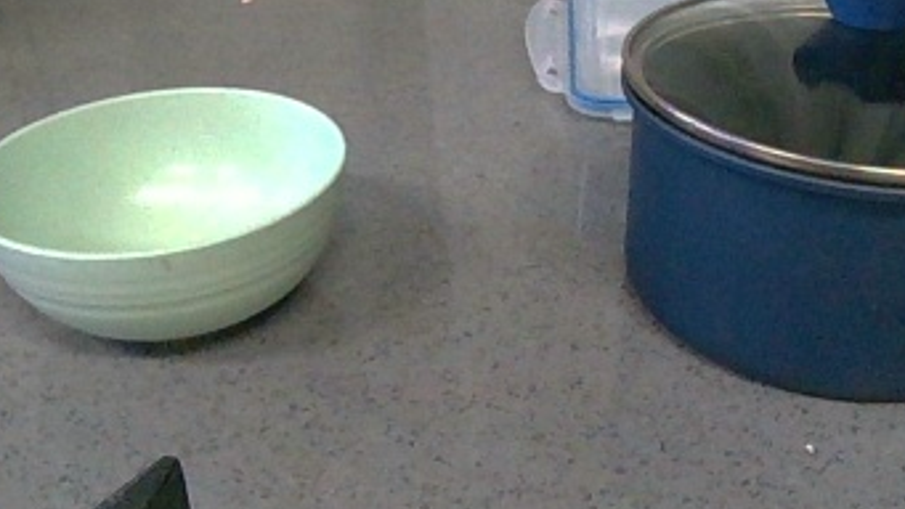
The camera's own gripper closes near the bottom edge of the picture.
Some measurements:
The Euclidean distance from the gripper fingertips to the green bowl at <163, 213> is 0.37 m.
